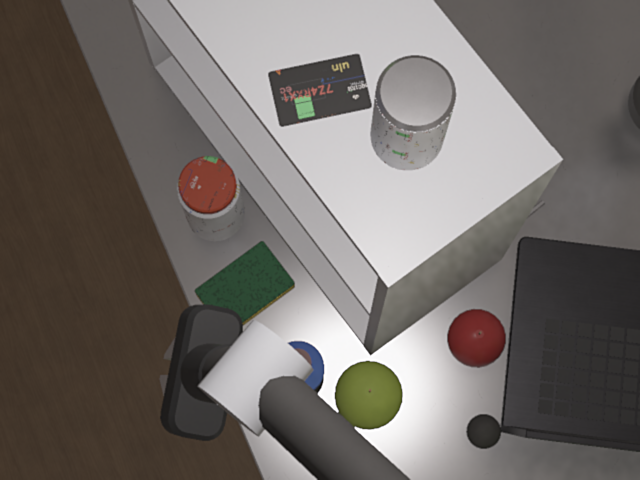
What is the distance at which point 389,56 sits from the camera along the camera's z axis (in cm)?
125.4

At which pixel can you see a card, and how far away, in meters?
(319, 90), 1.245 meters

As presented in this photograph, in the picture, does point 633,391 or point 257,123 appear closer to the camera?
point 257,123

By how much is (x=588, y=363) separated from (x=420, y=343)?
0.642 ft

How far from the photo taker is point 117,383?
255.6 centimetres

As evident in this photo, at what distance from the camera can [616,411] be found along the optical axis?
5.204 ft

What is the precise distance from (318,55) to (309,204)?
22.1 centimetres

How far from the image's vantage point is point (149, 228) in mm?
2624

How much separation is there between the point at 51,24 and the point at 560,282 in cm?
144.5

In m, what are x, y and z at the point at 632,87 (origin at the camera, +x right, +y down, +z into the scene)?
(0.379, -0.185, 1.671)

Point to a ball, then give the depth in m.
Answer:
(483, 431), 1.554 m

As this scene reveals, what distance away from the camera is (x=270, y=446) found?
1.589 meters

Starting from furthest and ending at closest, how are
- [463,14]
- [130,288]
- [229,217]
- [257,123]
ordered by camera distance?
[130,288], [463,14], [229,217], [257,123]

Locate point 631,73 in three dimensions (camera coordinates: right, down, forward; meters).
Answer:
(0.383, -0.205, 1.694)

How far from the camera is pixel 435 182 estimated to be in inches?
48.29

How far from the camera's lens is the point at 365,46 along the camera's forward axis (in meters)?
1.256

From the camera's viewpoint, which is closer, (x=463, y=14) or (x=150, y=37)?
(x=150, y=37)

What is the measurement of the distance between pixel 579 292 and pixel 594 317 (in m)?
0.034

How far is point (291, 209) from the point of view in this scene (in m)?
1.430
